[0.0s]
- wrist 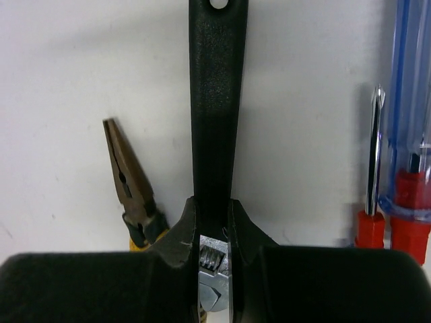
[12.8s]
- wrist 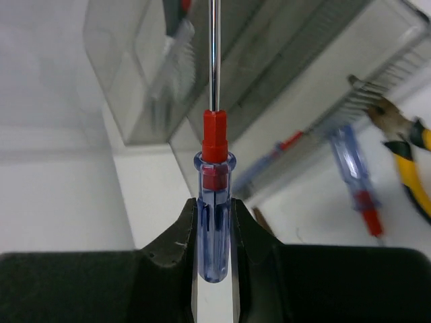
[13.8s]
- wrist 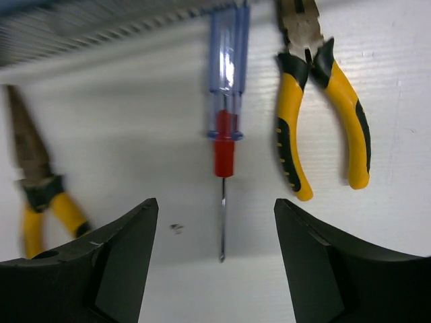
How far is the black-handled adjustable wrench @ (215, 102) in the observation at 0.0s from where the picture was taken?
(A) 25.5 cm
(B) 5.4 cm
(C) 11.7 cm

C

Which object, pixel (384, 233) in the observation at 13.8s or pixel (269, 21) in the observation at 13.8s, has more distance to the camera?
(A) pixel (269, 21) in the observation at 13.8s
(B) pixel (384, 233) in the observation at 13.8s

B

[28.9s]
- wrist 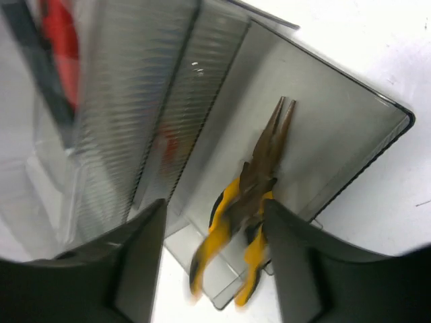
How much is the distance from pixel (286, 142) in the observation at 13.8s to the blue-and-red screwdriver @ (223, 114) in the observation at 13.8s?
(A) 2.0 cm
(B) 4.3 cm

B

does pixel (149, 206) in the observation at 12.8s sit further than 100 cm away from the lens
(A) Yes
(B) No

B

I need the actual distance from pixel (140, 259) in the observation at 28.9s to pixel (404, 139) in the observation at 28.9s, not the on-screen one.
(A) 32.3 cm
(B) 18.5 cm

B

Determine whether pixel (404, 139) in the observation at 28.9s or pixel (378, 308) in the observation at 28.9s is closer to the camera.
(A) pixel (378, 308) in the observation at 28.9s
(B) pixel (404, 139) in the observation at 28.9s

A

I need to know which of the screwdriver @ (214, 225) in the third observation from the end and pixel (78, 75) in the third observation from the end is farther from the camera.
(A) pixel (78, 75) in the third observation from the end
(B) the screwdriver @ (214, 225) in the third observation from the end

A

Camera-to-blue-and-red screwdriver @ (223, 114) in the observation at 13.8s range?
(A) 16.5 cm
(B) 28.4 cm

A

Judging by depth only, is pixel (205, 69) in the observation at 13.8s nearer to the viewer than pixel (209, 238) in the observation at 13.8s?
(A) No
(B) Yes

B

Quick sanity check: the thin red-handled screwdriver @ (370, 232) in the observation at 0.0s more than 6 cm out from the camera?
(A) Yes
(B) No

A

